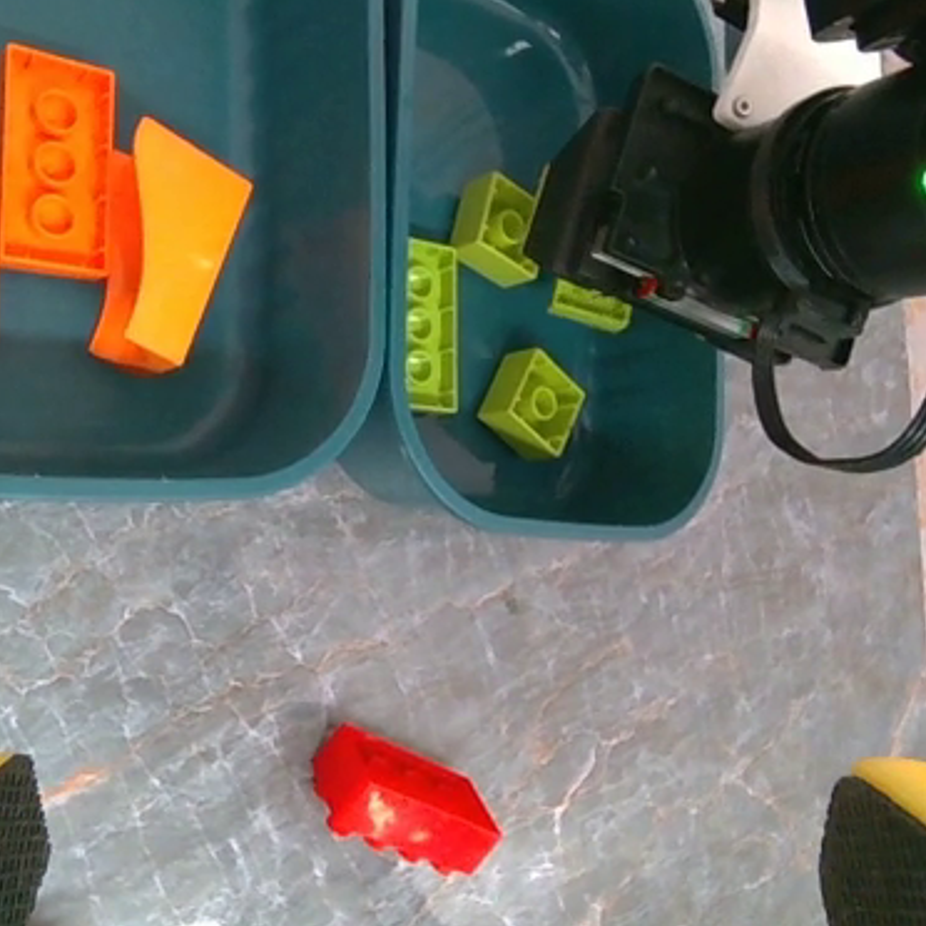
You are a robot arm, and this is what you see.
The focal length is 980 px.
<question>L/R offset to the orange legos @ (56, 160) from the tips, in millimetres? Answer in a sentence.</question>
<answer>Measured sideways from the fingers, the position of the orange legos @ (56, 160) is 113 mm to the left.</answer>
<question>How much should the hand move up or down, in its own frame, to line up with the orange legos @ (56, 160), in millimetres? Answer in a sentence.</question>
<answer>The up/down move of the end effector in its own frame that lines it up with the orange legos @ (56, 160) is 21 mm up.</answer>
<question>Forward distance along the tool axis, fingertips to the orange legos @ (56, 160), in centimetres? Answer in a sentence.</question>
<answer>Counting only the direction the gripper points, the orange legos @ (56, 160) is ahead of the jaw tips by 23 cm.</answer>
